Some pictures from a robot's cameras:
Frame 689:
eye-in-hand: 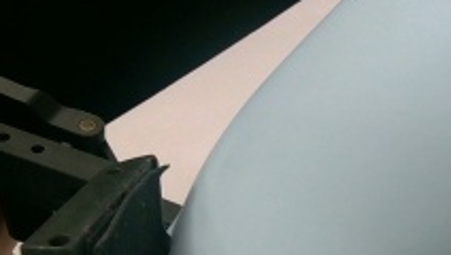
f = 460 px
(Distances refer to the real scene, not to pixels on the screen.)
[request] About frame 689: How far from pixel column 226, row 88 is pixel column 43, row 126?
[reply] Estimated: 12.8in.
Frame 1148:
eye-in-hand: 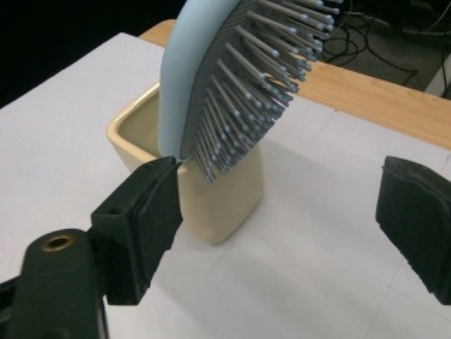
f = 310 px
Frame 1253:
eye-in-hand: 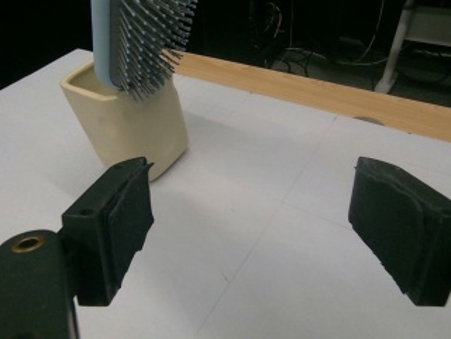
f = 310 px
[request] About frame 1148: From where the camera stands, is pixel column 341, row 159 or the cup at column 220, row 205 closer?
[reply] Looks like the cup at column 220, row 205.
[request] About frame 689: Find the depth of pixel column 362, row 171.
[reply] Roughly 2.3in.
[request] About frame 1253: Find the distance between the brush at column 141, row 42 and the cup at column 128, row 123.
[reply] I'd say 3.2in.
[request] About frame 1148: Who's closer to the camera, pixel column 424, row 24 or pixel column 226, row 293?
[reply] Pixel column 226, row 293 is closest.
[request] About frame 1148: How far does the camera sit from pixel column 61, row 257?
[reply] About 2.5in from the camera.
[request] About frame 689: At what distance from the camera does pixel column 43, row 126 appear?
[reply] 5.9in or so.
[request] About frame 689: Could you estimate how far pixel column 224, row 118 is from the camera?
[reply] Roughly 16.3in.
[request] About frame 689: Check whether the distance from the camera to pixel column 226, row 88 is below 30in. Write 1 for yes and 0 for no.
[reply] 1
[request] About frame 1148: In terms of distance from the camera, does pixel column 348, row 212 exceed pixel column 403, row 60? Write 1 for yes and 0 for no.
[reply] 0
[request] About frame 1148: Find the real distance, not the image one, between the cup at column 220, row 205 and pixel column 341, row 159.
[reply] Roughly 5.6in.
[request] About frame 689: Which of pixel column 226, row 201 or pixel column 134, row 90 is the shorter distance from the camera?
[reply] Pixel column 226, row 201 is nearer.
